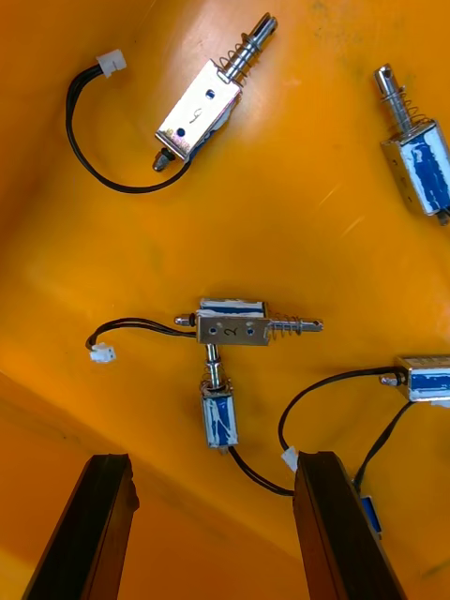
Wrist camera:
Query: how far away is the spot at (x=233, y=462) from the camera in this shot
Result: 197 millimetres
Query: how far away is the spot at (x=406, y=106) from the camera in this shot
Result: 131 millimetres
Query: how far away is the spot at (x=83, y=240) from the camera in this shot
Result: 155 millimetres
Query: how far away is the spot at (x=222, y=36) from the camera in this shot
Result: 126 millimetres
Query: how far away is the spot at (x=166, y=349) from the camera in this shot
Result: 173 millimetres
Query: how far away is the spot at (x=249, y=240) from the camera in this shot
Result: 152 millimetres
